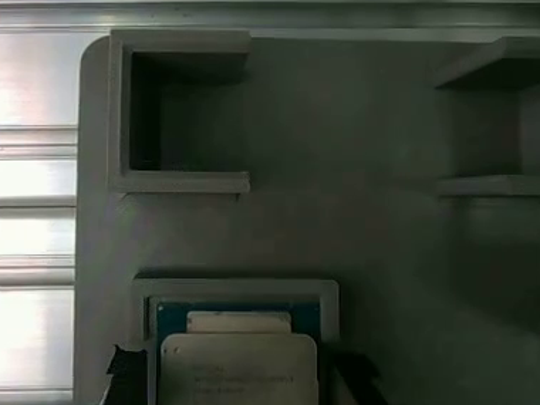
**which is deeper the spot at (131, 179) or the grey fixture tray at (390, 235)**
the grey fixture tray at (390, 235)

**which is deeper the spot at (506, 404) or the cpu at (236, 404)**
the spot at (506, 404)

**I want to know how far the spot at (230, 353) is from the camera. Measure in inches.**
roughly 6.0in

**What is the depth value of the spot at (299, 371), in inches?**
roughly 6.1in

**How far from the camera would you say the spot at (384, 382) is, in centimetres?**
roughly 17.7cm

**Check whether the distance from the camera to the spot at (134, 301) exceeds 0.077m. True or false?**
true

